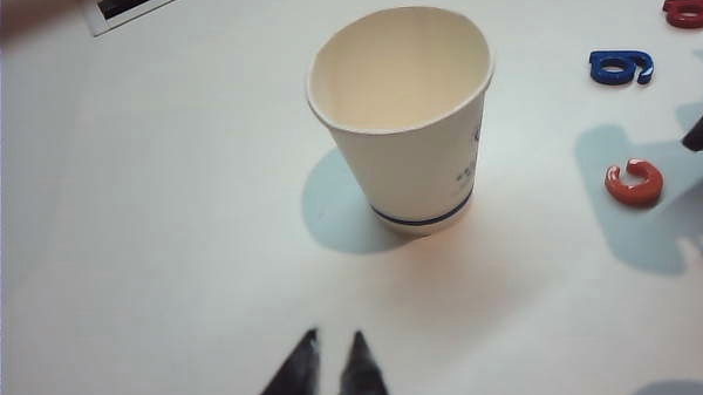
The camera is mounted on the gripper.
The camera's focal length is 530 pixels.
In gripper-forward terms, how far away is the paper cup at x=400, y=80 from the tips (cm)? Digits only.
16.2
To center the gripper on the paper cup at x=400, y=80, go left or right?
right
